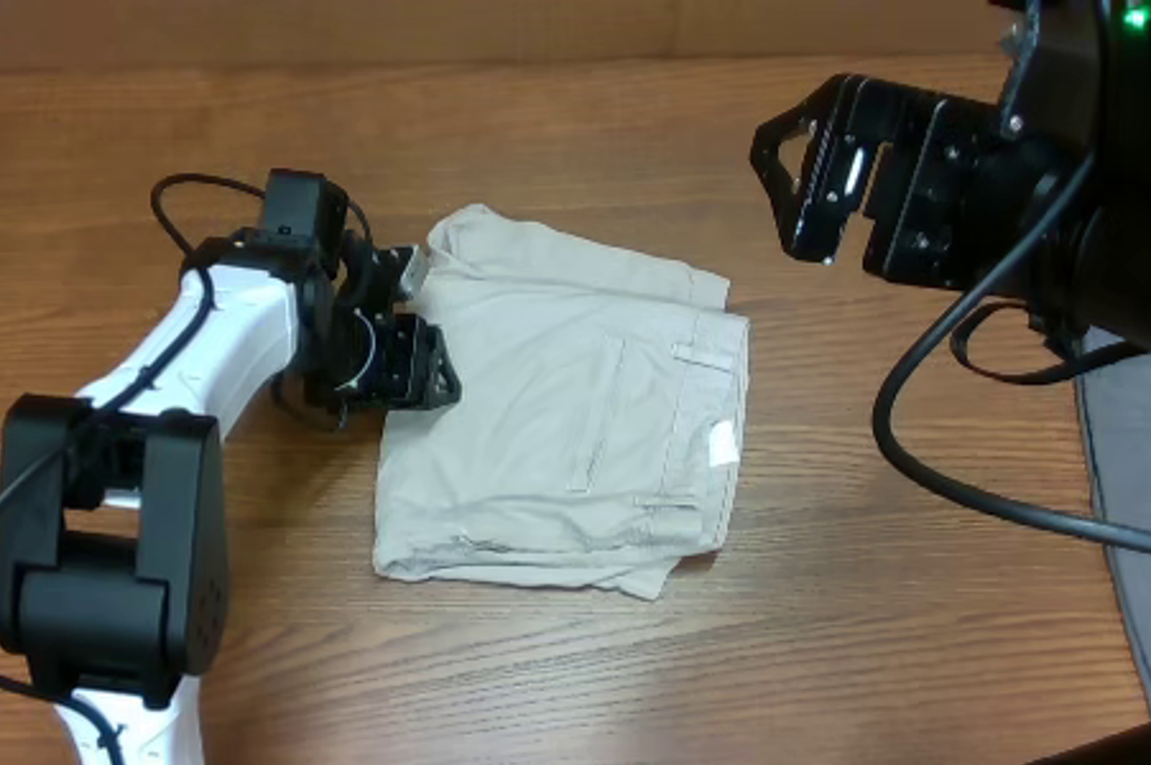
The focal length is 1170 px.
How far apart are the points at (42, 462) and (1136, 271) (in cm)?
43.5
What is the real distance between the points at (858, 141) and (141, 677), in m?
0.383
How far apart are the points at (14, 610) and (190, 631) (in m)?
0.080
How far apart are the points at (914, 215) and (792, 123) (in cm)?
7.1
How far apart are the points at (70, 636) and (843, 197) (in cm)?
37.9
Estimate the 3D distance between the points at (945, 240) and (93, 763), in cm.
46.4
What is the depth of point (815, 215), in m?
0.431
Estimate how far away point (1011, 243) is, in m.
0.400
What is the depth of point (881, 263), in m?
0.423
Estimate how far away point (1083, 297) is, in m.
0.381
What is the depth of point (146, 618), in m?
0.521
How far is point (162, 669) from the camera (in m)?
0.531
